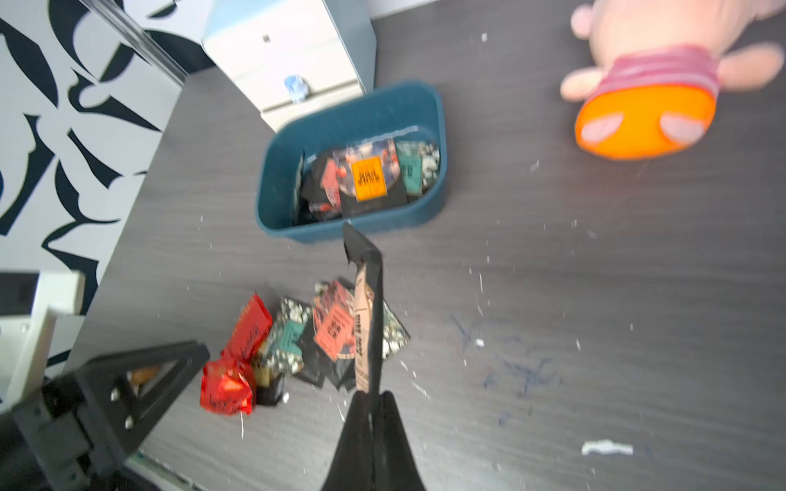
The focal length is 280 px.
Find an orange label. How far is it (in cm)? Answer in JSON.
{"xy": [367, 169], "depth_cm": 31.4}
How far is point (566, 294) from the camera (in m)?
0.25
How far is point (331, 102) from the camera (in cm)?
40.2
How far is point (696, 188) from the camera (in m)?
0.24
